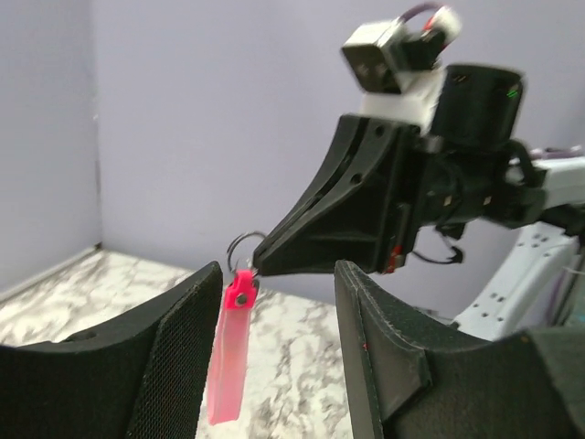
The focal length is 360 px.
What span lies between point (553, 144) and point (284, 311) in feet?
1.98

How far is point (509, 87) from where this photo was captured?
0.849ft

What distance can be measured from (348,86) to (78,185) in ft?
2.06

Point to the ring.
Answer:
[244,246]

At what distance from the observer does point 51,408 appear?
0.05 m

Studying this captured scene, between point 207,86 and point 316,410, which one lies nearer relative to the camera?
point 316,410

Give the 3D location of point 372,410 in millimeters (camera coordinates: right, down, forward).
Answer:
(17, 42, 80)

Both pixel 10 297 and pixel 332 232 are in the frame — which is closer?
pixel 332 232

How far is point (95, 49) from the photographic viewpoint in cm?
76.1

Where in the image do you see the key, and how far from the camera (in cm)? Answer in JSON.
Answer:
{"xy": [229, 352], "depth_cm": 20.9}

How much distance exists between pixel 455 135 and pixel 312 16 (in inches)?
20.31

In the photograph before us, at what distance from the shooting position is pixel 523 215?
301 millimetres

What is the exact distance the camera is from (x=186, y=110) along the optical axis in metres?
0.77

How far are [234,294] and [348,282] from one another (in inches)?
4.16

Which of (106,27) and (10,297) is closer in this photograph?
(10,297)

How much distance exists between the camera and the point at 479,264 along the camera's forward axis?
2.483 ft

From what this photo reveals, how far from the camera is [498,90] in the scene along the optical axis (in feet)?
0.84

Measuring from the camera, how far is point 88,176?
82.3cm

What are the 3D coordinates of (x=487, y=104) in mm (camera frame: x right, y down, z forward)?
(140, -87, 259)
